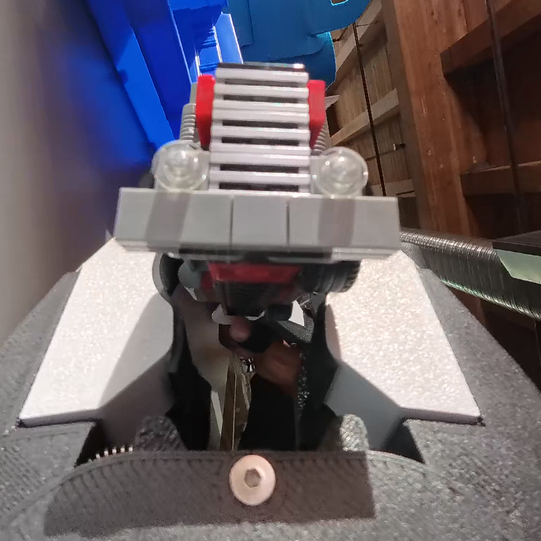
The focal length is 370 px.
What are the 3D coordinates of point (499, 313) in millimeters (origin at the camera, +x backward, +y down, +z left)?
(-3959, 398, -2294)

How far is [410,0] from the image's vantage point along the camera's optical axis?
11.487 feet

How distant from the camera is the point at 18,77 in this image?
0.397ft

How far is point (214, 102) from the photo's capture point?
0.246ft

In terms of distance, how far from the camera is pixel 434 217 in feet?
12.875

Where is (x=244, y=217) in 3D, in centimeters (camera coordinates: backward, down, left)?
(-6.7, -1.0, 0.5)

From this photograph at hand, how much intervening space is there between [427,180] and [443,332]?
13.758ft

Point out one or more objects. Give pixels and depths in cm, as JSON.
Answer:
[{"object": "lego truck", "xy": [258, 199], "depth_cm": 6.7}]

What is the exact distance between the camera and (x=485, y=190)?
3.546m

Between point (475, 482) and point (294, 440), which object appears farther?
point (294, 440)

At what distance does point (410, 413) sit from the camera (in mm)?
67

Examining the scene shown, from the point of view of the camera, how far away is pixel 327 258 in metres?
0.071

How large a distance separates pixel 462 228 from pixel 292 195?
4402mm

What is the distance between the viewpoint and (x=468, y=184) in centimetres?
376.9

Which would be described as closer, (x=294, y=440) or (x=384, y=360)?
(x=384, y=360)

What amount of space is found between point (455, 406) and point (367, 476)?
0.023 m
